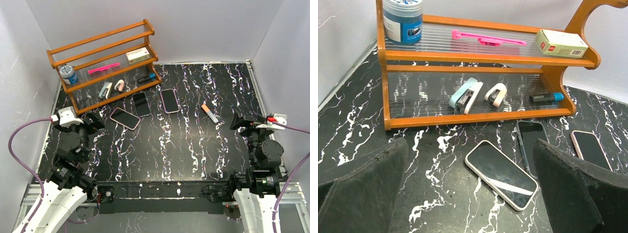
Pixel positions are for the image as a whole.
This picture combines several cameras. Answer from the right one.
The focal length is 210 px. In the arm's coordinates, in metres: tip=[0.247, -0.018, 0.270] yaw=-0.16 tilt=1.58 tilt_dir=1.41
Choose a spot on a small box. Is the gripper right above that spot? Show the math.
Small box: at (561, 43)
Where the gripper would land: (430, 227)
Gap right in the image ≈ 0.222 m
Gap up in the image ≈ 0.340 m
Image right, in the arm's axes = (cos(yaw), sin(yaw)) = (cos(-0.16), sin(-0.16)) = (0.987, -0.159)
Image up, in the arm's axes = (-sin(yaw), cos(yaw)) = (0.159, 0.987)
Move = gap right · image right + gap up · image up = 0.222 · (0.987, -0.159) + 0.340 · (0.159, 0.987) = (0.273, 0.300) m
Goal = tip + move = (0.247, -0.018) + (0.273, 0.300) = (0.520, 0.282) m
Length of the move = √(0.273² + 0.300²) = 0.406 m
Lined up (within 0.02 m)? 0.406 ≥ 0.02, so no
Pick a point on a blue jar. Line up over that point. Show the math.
Blue jar: at (403, 20)
Where the gripper would land: (430, 227)
Gap right in the image ≈ -0.100 m
Gap up in the image ≈ 0.256 m
Image right, in the arm's axes = (cos(yaw), sin(yaw)) = (cos(-0.16), sin(-0.16)) = (0.987, -0.159)
Image up, in the arm's axes = (-sin(yaw), cos(yaw)) = (0.159, 0.987)
Move = gap right · image right + gap up · image up = -0.100 · (0.987, -0.159) + 0.256 · (0.159, 0.987) = (-0.058, 0.269) m
Goal = tip + move = (0.247, -0.018) + (-0.058, 0.269) = (0.189, 0.251) m
Length of the move = √((-0.058)² + 0.269²) = 0.275 m
Lined up before moving (within 0.02 m)? 0.275 ≥ 0.02, so no
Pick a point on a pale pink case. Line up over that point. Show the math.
Pale pink case: at (502, 174)
Where the gripper would land: (430, 227)
Gap right in the image ≈ 0.128 m
Gap up in the image ≈ 0.103 m
Image right, in the arm's axes = (cos(yaw), sin(yaw)) = (cos(-0.16), sin(-0.16)) = (0.987, -0.159)
Image up, in the arm's axes = (-sin(yaw), cos(yaw)) = (0.159, 0.987)
Move = gap right · image right + gap up · image up = 0.128 · (0.987, -0.159) + 0.103 · (0.159, 0.987) = (0.143, 0.081) m
Goal = tip + move = (0.247, -0.018) + (0.143, 0.081) = (0.390, 0.063) m
Length of the move = √(0.143² + 0.081²) = 0.164 m
Lined up before moving (within 0.02 m)? 0.164 ≥ 0.02, so no
